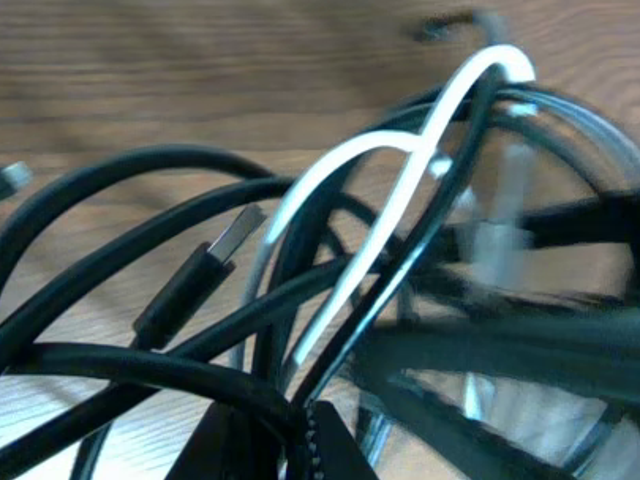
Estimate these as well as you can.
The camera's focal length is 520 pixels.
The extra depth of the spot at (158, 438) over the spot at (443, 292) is 4.9 inches.
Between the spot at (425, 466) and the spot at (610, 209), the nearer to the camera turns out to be the spot at (610, 209).
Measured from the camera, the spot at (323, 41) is 14.2 inches away.
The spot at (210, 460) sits 2.7 inches from the camera.
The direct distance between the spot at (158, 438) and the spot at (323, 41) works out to 10.9 inches.
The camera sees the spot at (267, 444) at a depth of 3.3 inches.
